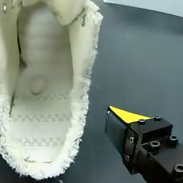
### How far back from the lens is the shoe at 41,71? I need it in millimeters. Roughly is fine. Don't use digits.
One hundred ninety-one millimetres.

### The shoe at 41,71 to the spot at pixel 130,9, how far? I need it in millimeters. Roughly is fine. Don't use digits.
Two hundred sixty-five millimetres.

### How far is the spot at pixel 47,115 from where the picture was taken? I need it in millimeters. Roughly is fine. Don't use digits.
One hundred sixty-three millimetres.

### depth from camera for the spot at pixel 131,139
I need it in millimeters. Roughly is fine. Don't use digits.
Eighty-seven millimetres.

